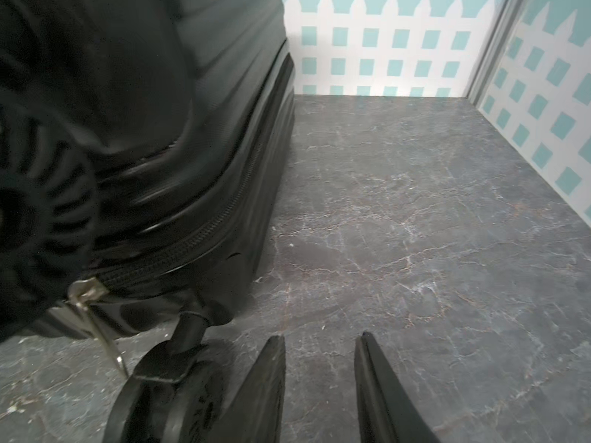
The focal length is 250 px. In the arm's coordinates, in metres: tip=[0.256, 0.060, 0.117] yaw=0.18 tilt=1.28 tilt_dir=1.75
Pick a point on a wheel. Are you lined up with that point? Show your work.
Wheel: at (196, 406)
Where the gripper would land if lowered straight down: (320, 419)
Error right in the image ~ -0.070 m
Error up in the image ~ -0.003 m
Image right, in the arm's axes = (cos(yaw), sin(yaw)) = (cos(0.18), sin(0.18)) = (0.984, 0.179)
Image up, in the arm's axes = (-sin(yaw), cos(yaw)) = (-0.179, 0.984)
Move = error right * image right + error up * image up = -0.070 * (0.984, 0.179) + (-0.003) * (-0.179, 0.984) = (-0.068, -0.015) m
Goal = tip + move = (0.256, 0.060) + (-0.068, -0.015) = (0.188, 0.045) m
Distance to move = sqrt((-0.068)**2 + (-0.015)**2) = 0.070 m
Lined up (within 0.02 m)? 0.070 >= 0.02, so no
